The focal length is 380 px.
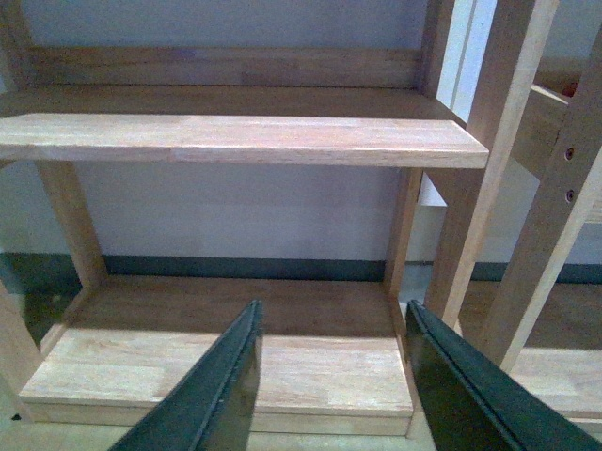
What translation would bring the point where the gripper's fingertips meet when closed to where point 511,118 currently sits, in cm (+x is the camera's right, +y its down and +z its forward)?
(17.7, -12.0, 22.6)

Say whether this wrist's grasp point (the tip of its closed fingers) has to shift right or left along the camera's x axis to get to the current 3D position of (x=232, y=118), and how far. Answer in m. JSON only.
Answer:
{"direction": "left", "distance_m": 0.087}

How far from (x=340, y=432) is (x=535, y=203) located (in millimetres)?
451

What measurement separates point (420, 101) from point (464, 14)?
121 millimetres

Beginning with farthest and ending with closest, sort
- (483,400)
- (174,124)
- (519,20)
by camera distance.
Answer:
(174,124)
(519,20)
(483,400)

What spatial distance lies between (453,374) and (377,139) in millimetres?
322

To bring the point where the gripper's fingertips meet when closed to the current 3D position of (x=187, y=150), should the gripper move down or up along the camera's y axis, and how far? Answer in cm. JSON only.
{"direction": "up", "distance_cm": 9.7}

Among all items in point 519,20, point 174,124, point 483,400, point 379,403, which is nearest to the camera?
point 483,400

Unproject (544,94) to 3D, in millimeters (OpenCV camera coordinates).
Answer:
(272, -152, 415)

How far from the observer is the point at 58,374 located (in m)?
0.610

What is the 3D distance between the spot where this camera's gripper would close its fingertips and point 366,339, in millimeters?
617

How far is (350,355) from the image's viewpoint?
65.3 cm

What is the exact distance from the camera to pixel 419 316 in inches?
3.57

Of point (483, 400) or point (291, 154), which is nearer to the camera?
point (483, 400)

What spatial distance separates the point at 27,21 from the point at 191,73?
26.9 centimetres

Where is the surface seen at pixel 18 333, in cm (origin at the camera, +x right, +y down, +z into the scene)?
(-43.6, 15.9, 57.2)

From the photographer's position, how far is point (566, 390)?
601 mm

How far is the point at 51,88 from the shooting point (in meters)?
0.557

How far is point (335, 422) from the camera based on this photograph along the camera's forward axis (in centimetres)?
59.0

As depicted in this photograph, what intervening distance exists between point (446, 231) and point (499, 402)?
0.397m

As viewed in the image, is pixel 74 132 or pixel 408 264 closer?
pixel 74 132

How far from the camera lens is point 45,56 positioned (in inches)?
22.36

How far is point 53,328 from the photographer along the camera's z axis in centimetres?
67.4

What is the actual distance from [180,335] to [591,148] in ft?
2.146

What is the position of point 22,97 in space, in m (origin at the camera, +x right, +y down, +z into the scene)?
(-0.386, -0.184, 0.514)

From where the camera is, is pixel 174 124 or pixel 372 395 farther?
pixel 372 395

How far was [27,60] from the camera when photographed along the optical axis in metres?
0.569
